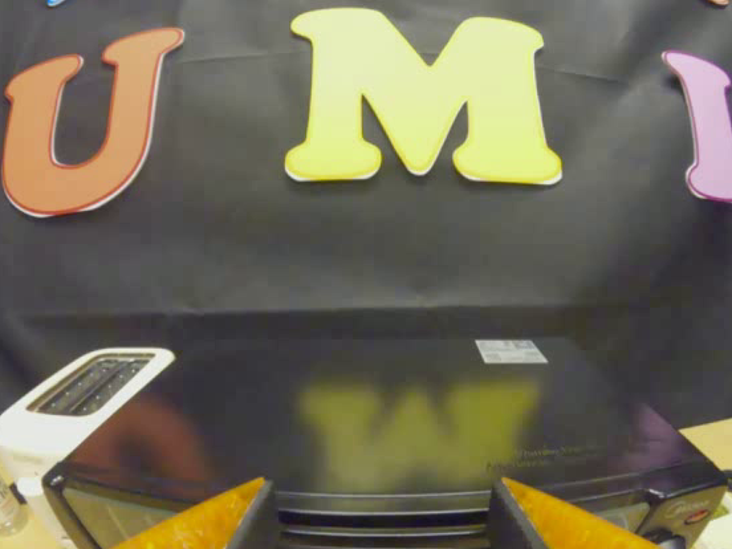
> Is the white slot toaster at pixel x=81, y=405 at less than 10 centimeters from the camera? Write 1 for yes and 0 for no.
0
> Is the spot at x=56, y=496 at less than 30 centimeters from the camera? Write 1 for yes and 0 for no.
1
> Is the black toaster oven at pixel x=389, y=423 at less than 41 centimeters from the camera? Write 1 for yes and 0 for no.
1
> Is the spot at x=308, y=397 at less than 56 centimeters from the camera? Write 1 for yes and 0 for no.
1
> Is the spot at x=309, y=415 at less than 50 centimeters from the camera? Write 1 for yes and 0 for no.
1
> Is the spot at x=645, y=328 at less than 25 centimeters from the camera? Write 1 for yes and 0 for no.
0
